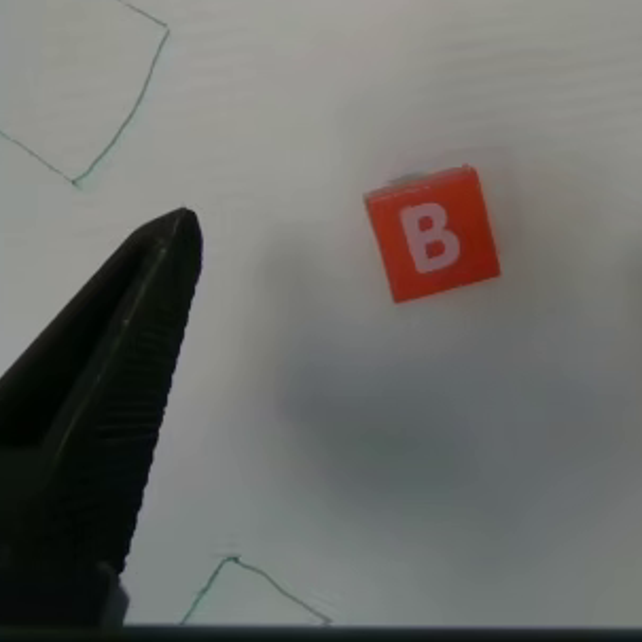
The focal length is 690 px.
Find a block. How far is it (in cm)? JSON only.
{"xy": [426, 215], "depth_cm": 17.4}
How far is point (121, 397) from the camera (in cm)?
9.1
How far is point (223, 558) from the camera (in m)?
0.212
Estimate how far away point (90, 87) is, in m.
0.182
